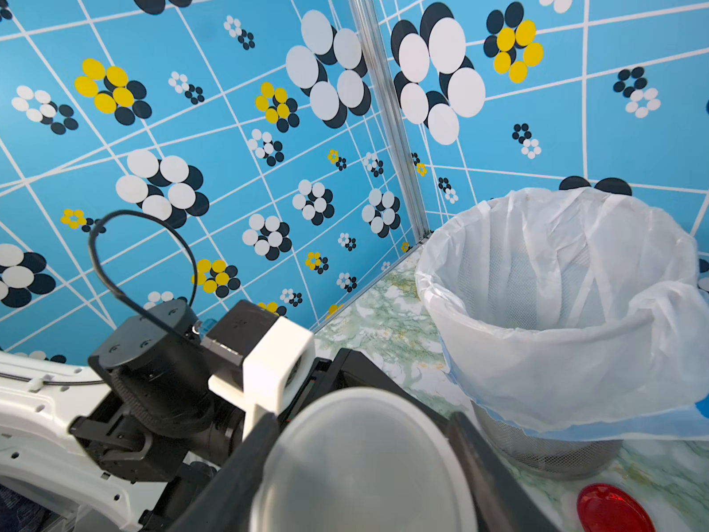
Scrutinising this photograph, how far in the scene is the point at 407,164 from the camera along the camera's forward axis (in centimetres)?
84.8

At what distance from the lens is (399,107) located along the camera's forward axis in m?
0.776

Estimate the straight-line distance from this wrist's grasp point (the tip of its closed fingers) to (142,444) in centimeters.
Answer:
22.1

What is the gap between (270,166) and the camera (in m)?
0.662

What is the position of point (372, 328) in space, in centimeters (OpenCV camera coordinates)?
(4.5, 13.4, 68.5)

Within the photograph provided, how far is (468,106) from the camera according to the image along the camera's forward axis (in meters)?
0.633

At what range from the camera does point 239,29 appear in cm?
56.3

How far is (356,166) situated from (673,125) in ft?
1.918

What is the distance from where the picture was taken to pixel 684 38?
36.8 cm

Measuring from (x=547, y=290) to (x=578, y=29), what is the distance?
0.370 metres

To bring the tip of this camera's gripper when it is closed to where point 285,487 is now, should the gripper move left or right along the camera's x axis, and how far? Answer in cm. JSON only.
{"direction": "left", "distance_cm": 1.8}

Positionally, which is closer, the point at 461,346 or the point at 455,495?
the point at 455,495

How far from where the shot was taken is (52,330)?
525 millimetres

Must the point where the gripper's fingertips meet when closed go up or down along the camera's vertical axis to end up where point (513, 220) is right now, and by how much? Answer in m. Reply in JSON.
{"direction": "up", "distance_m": 0.107}

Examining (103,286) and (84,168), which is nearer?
(84,168)

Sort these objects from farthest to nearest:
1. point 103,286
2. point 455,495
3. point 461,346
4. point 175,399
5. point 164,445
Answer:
point 103,286, point 461,346, point 164,445, point 175,399, point 455,495

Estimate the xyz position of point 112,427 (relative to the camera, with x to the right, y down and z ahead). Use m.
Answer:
(-0.187, 0.116, 0.231)

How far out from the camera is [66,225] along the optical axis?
1.639 feet

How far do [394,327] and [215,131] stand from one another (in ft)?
1.752

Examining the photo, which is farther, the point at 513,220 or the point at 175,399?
the point at 513,220

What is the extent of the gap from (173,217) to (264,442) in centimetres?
61.6

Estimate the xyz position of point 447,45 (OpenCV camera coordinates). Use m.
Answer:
(0.190, -0.421, 0.598)

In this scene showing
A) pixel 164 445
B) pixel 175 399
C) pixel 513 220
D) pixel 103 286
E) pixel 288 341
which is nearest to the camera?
pixel 288 341

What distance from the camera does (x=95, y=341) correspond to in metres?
0.563

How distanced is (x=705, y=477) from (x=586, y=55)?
0.538 m

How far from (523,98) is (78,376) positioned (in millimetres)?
733

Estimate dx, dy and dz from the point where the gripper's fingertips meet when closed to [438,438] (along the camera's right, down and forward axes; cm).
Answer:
(2.2, -0.5, -1.4)
